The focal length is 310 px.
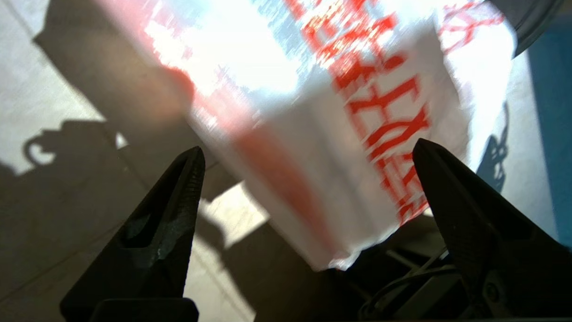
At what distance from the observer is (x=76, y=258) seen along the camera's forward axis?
0.353 m

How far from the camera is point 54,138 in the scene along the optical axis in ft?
1.087

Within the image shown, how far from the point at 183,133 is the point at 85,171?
0.118 meters

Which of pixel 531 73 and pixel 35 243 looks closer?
pixel 35 243

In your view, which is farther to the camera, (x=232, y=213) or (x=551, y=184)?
(x=551, y=184)

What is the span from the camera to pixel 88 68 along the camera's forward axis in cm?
33.6

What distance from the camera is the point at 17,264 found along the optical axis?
0.331 metres

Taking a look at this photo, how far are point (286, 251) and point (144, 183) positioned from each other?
9.09 inches

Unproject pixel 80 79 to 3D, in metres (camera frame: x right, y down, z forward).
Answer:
(-0.229, -0.090, 0.334)

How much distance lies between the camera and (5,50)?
1.003 feet

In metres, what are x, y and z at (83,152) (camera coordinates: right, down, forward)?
(-0.232, -0.010, 0.344)

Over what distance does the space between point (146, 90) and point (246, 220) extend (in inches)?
8.53

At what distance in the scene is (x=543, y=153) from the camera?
729mm

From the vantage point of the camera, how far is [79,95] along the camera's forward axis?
0.336m

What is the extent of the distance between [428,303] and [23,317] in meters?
0.447

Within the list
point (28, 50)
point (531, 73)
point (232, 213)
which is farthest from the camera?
point (531, 73)

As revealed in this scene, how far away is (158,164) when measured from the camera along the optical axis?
1.237 feet

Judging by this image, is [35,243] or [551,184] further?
[551,184]

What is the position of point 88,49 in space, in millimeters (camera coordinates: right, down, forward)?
(-219, -123, 334)

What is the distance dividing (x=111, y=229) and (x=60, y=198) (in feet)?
0.213

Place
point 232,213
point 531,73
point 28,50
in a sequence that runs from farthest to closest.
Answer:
1. point 531,73
2. point 232,213
3. point 28,50

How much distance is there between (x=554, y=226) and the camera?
792 mm

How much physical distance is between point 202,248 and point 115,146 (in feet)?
0.567
